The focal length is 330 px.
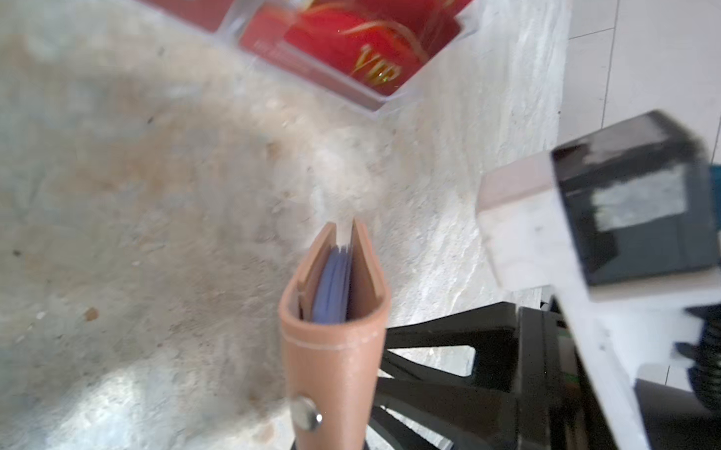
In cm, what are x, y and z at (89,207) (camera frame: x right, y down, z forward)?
(-8.2, -0.5, 9.3)

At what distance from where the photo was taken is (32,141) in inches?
3.25

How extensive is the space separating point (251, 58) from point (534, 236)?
0.386 ft

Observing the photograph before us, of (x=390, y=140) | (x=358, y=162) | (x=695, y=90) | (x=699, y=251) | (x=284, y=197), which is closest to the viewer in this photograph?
(x=699, y=251)

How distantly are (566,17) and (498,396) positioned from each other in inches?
21.76

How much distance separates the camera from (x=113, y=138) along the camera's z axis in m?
0.10

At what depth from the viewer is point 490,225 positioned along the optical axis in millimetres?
94

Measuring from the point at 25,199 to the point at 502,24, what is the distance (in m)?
0.37

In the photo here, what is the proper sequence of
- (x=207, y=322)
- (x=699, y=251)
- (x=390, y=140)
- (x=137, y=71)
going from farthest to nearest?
(x=390, y=140)
(x=207, y=322)
(x=137, y=71)
(x=699, y=251)

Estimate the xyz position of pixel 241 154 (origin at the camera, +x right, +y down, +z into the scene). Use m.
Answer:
(-0.049, -0.026, 0.132)

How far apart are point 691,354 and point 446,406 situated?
0.07 metres

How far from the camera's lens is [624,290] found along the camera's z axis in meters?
0.09

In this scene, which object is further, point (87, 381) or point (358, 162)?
point (358, 162)

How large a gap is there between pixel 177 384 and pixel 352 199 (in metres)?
0.12

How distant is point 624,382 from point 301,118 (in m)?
0.15

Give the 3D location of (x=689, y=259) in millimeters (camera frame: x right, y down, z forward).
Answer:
(72, 8, 80)

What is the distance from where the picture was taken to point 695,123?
51.9 centimetres

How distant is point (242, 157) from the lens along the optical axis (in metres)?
0.13

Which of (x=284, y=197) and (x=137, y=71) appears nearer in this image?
(x=137, y=71)

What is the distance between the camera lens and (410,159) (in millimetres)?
231

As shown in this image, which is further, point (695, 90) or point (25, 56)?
point (695, 90)

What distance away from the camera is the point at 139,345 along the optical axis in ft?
0.34

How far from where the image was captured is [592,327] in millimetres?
92
